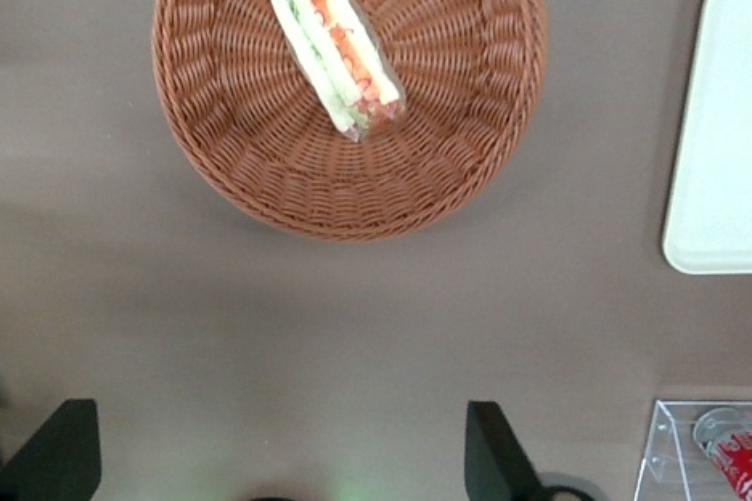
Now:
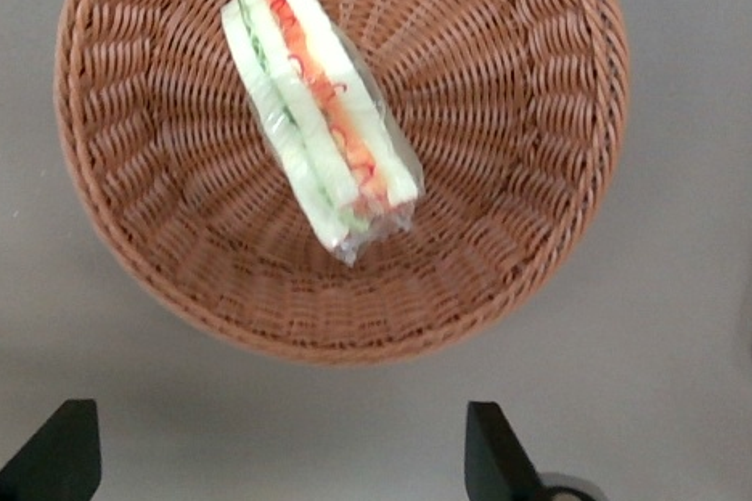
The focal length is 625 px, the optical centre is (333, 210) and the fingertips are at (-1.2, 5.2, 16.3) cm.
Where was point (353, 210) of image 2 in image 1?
[358, 107]
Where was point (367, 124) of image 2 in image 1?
[366, 53]
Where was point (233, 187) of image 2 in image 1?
[271, 112]
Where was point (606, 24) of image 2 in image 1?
out of view
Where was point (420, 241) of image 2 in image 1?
[406, 154]
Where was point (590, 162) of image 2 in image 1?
[522, 90]
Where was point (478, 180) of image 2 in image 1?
[447, 108]
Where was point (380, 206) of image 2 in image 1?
[375, 105]
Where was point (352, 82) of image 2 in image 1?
[357, 28]
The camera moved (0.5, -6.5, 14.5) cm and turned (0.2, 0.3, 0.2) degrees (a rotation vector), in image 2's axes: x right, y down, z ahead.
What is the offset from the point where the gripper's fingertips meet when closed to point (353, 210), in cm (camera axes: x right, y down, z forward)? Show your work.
Match in image 1: (358, 107)
Lens distortion: small
With the camera's turn undone = (358, 107) rotated by (-0.2, -0.3, -0.2) degrees = (354, 109)
Parallax in y = 109 − 210 = -101 px
Pixels from centre = 109 − 210 = -101 px
Depth = (focal length × move down − pixels from centre × move ahead) / parallax = (625 × (-6.5) − (-101) × 14.5) / (-101) = (-4062.5 − (-1464.5)) / (-101) = -2598 / (-101) = 25.7 cm
Right of the camera = (x − centre x) × depth / focal length = (353 − 333) × 25.7 / 625 = 0.8 cm
Down from the camera = (y − centre y) × depth / focal length = (210 − 210) × 25.7 / 625 = 0.0 cm
Offset = (right, down, depth) − fingertips = (0.8, 0.0, 25.7) − (-1.2, 5.2, 16.3) = (2.0, -5.2, 9.4) cm
Would closing now pinch that exact spot? no
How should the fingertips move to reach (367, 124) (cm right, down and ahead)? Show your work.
Match in image 1: (366, 53)
Lens distortion: small
With the camera's turn undone = (366, 53) rotated by (-0.2, -0.3, -0.2) degrees = (362, 55)
Parallax in y = 55 − 124 = -69 px
Pixels from centre = 55 − 210 = -155 px
Depth = (focal length × move down − pixels from centre × move ahead) / parallax = (625 × (-6.5) − (-155) × 14.5) / (-69) = (-4062.5 − (-2247.5)) / (-69) = -1815 / (-69) = 26.3 cm
Right of the camera = (x − centre x) × depth / focal length = (367 − 333) × 26.3 / 625 = 1.4 cm
Down from the camera = (y − centre y) × depth / focal length = (124 − 210) × 26.3 / 625 = -3.6 cm
Offset = (right, down, depth) − fingertips = (1.4, -3.6, 26.3) − (-1.2, 5.2, 16.3) = (2.6, -8.8, 10.0) cm
Would closing now pinch that exact spot? no
